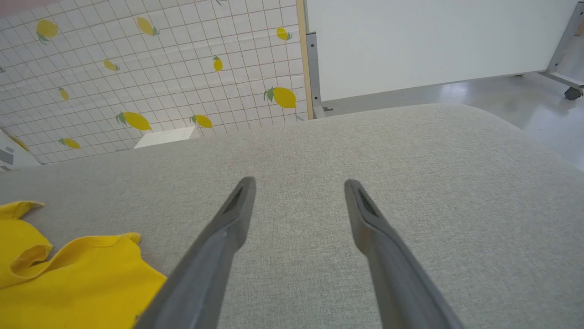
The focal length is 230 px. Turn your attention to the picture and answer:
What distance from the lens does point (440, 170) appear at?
10.00 inches

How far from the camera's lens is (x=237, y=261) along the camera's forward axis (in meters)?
0.19

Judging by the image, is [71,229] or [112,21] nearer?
[71,229]

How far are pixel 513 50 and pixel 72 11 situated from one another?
63.39 inches

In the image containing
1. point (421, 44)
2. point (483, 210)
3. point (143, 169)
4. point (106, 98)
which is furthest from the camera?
point (421, 44)

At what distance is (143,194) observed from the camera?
0.28 meters

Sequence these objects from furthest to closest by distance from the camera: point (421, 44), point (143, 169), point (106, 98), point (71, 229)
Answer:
1. point (421, 44)
2. point (106, 98)
3. point (143, 169)
4. point (71, 229)

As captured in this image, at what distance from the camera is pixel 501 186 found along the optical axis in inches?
9.24

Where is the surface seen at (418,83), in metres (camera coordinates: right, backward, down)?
(0.561, -0.987, -0.354)

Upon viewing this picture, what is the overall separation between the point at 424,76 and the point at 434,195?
3.127 feet

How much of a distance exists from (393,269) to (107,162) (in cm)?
44.3

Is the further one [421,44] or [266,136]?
[421,44]

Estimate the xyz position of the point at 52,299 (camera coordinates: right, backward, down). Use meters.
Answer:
(-0.205, -0.178, 0.116)

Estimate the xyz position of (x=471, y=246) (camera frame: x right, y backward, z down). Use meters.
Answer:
(0.152, -0.186, 0.070)

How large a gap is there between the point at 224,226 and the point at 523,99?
1.34 meters

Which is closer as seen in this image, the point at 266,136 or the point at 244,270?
the point at 244,270

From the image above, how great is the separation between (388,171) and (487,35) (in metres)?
1.06

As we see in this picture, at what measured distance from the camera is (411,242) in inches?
7.29

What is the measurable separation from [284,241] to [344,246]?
0.171ft

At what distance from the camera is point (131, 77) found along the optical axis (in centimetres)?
74.7

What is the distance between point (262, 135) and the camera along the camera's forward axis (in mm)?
357

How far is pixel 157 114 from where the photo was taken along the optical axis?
2.755ft

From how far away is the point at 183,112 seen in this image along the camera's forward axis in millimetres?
840
